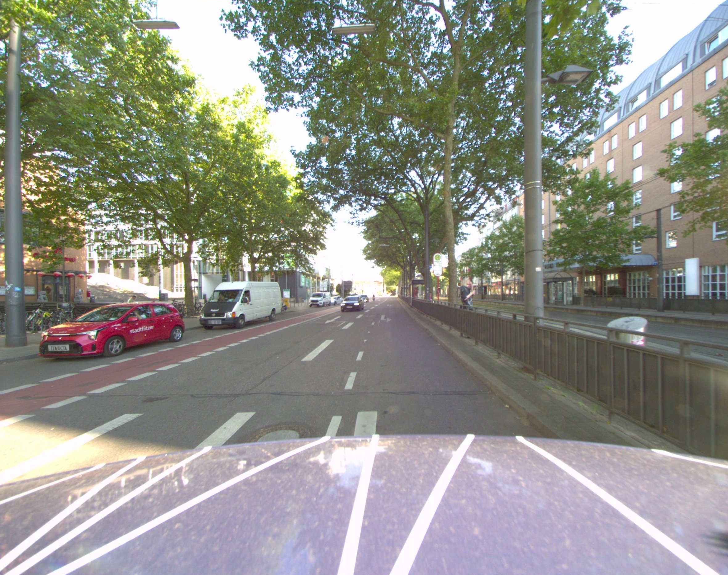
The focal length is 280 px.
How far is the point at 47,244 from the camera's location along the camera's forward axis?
1165cm

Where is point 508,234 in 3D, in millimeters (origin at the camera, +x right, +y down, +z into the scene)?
(19615, -7076, 37147)

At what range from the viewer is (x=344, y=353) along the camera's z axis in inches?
317

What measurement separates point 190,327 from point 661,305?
27.2 metres

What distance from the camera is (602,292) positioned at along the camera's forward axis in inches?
1446

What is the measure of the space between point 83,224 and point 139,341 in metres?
16.6

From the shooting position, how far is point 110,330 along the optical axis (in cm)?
809

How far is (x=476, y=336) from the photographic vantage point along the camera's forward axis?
6797 mm

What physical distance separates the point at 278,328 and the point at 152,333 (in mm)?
6086

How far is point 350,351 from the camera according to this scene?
8.19 metres

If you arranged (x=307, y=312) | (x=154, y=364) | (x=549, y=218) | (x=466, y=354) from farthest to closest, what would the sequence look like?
(x=549, y=218)
(x=307, y=312)
(x=154, y=364)
(x=466, y=354)

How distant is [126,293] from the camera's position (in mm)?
49921

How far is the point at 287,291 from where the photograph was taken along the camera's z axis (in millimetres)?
59351

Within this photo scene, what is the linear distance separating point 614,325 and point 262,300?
18.7 metres

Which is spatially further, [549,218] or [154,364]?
[549,218]

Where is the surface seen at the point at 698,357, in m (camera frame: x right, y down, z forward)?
(8.61, 1.80, 6.76)

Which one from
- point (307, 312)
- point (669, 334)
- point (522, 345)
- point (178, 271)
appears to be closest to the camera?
point (522, 345)

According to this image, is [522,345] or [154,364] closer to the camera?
[522,345]

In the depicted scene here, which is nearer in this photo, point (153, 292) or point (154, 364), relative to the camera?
point (154, 364)

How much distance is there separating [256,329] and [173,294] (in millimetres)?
55248

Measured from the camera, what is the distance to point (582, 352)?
3054 mm

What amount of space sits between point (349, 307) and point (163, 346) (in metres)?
16.3

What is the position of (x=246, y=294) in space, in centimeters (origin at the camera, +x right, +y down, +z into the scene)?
(-637, 41, 1565)
